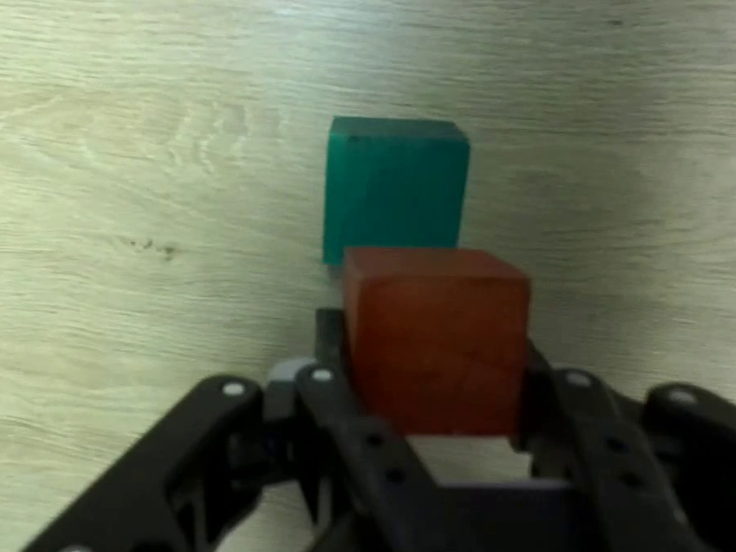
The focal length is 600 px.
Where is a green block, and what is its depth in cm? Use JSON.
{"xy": [398, 159], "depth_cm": 20.6}
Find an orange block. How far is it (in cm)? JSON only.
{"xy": [435, 300], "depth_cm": 13.5}
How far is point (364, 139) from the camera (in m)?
0.206
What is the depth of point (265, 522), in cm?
33.8
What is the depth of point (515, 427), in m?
0.140
